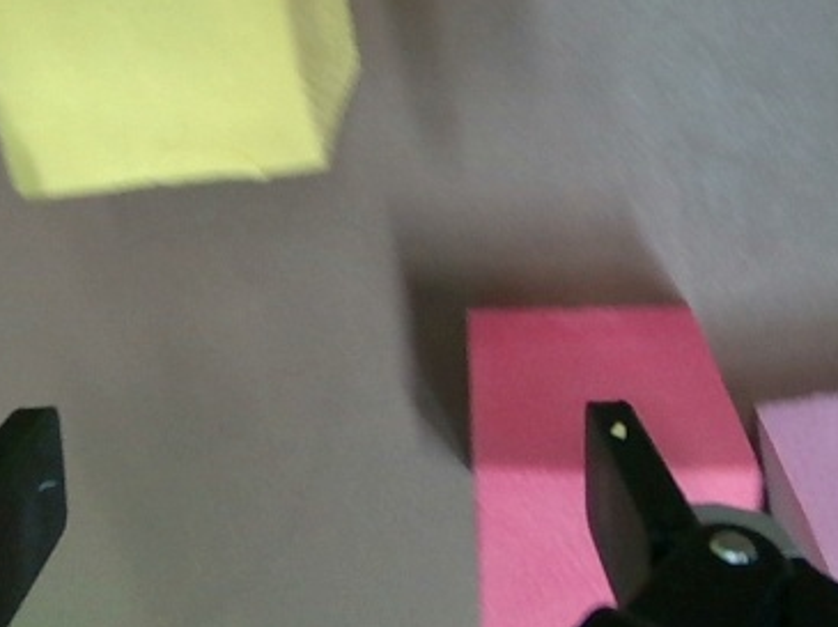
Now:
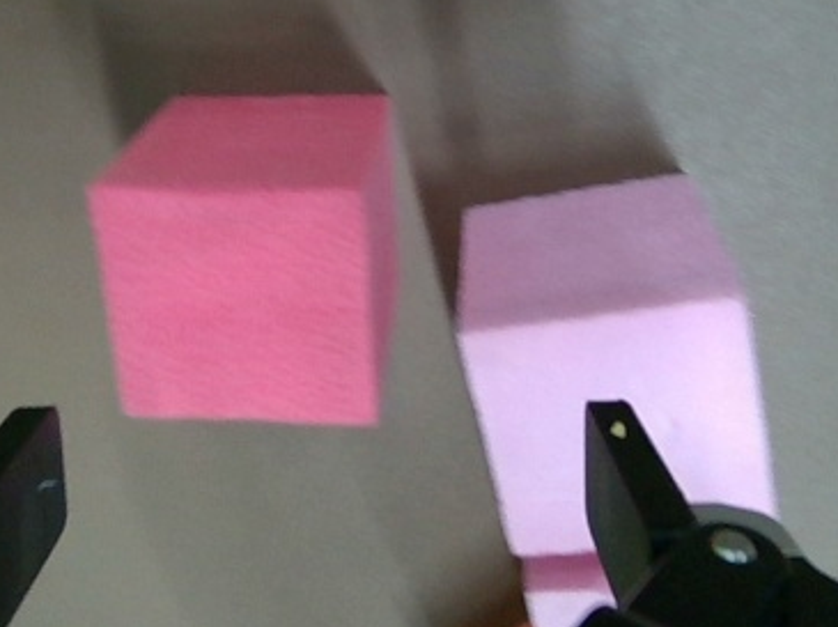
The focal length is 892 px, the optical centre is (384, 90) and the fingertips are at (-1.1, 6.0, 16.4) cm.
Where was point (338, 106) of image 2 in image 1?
[646, 318]
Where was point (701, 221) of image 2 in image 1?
out of view
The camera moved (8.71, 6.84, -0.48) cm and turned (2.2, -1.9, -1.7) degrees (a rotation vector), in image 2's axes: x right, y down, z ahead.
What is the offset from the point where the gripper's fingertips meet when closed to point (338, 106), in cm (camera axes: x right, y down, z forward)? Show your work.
Match in image 1: (646, 318)
Lens distortion: small
With the camera's turn undone = (646, 318) rotated by (-2.2, 1.9, 1.7) degrees = (674, 366)
Parallax in x = 674 - 338 = 336 px
Pixels from centre = 674 - 384 = 290 px
Depth = (focal length · move right - pixels from centre · move ahead) / parallax = (892 · 8.71 - 290 · (-0.48)) / 336 = (7769.32 - (-139.2)) / 336 = 7908.52 / 336 = 23.5 cm
Right of the camera = (x - centre x) · depth / focal length = (338 - 384) · 23.5 / 892 = -1.2 cm
Down from the camera = (y - centre y) · depth / focal length = (106 - 90) · 23.5 / 892 = 0.4 cm
From the fingertips = (right, down, depth) - fingertips = (-1.2, 0.4, 23.5) - (-1.1, 6.0, 16.4) = (-0.1, -5.6, 7.1) cm
Between the fingers? no
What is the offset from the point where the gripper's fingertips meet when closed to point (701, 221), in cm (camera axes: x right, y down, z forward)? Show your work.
Match in image 1: out of view, so can't triangulate
Depth by eye ≈ 21.1 cm
Right of the camera = (x - centre x) · depth / focal length = (701 - 384) · 21.1 / 892 = 7.5 cm
Down from the camera = (y - centre y) · depth / focal length = (221 - 90) · 21.1 / 892 = 3.1 cm
From the fingertips = (right, down, depth) - fingertips = (7.5, 3.1, 21.1) - (-1.1, 6.0, 16.4) = (8.6, -2.9, 4.7) cm
Between the fingers? no
